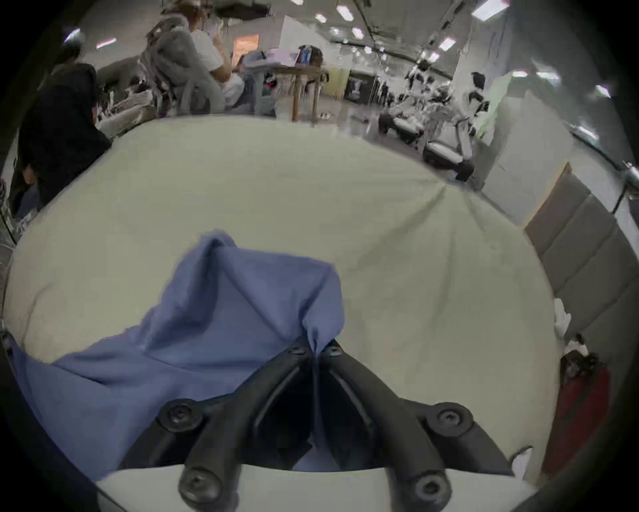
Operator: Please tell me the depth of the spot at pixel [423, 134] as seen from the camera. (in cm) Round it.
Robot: around 247 centimeters
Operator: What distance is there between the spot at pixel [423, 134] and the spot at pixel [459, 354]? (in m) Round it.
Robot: around 3.56 meters
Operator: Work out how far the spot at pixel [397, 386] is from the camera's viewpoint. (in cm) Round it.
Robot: around 13 centimeters
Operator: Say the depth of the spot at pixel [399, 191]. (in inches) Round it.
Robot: around 13 inches
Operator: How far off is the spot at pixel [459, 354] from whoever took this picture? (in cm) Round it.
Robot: around 16 centimeters
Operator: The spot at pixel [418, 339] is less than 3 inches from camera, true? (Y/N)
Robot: N
